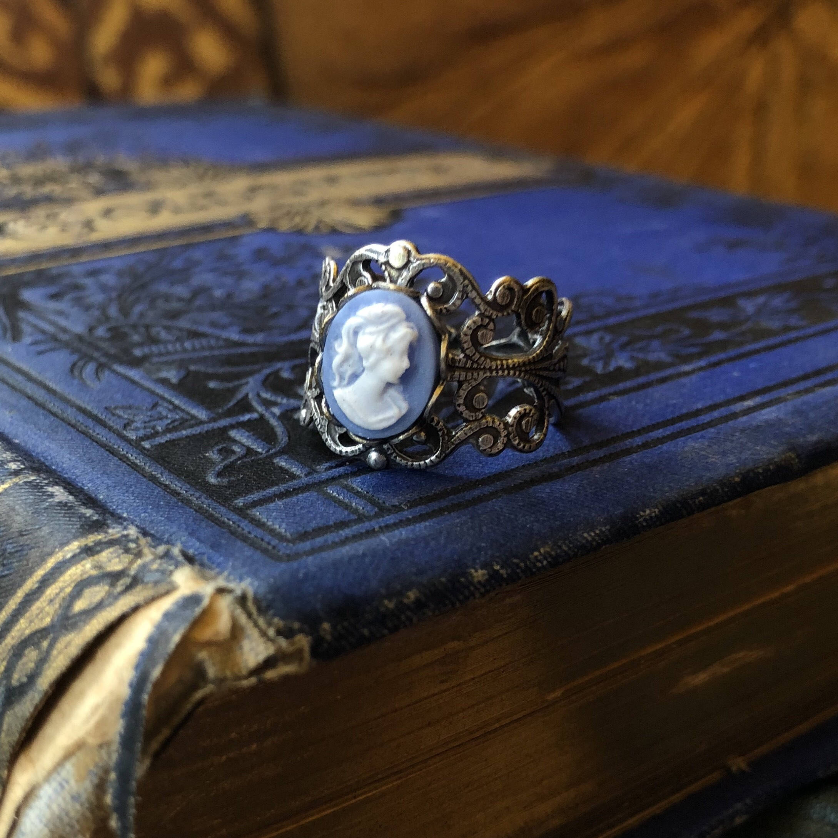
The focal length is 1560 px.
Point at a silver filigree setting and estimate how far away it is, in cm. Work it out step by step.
Position in the image: (471, 356)
Opposite edges: (312, 328), (561, 376)
Span in the image = sqrt((561 - 312)**2 + (376 - 328)**2) = 254 px
True span ~ 1.9 cm
Depth = focal length * true span / span in the image = 1560 * 1.9 / 254 = 11.7 cm
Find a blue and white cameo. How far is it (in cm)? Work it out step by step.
Position in the image: (379, 364)
Opposite edges: (371, 438), (386, 290)
Span in the image = sqrt((386 - 371)**2 + (438 - 290)**2) = 149 px
True span ~ 1.1 cm
Depth = focal length * true span / span in the image = 1560 * 1.1 / 149 = 11.5 cm
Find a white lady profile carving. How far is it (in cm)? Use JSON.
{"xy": [372, 364], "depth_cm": 11.4}
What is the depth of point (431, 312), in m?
0.11
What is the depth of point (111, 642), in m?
0.10
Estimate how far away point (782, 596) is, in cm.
13.1
